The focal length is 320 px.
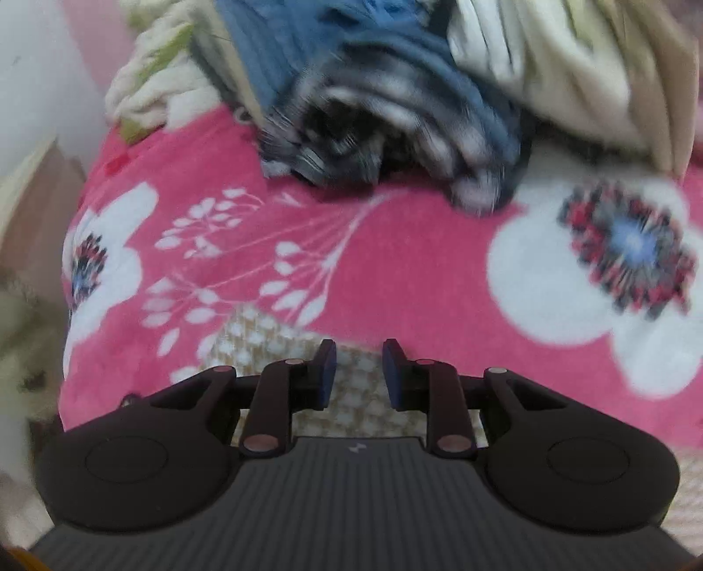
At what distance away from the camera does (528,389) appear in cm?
7.4

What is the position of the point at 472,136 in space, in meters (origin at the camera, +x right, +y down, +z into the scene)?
(0.074, -0.088, 0.189)

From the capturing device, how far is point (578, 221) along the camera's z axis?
0.201 meters

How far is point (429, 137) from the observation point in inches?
7.60

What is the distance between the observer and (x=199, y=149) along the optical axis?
0.973ft

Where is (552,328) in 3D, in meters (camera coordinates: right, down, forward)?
(0.115, 0.033, 0.168)

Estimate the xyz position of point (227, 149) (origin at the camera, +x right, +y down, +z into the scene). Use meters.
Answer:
(-0.129, -0.121, 0.289)

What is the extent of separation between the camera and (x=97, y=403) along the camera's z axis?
0.173 meters

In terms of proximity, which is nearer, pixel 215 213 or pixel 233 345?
pixel 233 345

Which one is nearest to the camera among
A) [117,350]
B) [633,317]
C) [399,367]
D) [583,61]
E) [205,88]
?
[399,367]

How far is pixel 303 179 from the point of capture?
249 mm

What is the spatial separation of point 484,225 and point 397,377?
0.153 meters

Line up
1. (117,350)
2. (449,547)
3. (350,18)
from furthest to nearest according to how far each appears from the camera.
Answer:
(350,18) → (117,350) → (449,547)

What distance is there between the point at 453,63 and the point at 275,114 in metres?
0.129

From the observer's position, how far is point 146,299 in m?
0.213

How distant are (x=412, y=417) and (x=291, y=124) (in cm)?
19.9

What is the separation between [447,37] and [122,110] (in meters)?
0.413

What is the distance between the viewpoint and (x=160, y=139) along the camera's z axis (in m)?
0.327

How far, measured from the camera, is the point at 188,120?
328 millimetres

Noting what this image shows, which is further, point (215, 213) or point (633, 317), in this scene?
point (215, 213)

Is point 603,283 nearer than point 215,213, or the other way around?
point 603,283

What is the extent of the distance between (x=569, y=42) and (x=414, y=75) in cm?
10.0

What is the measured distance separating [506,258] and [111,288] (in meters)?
0.312
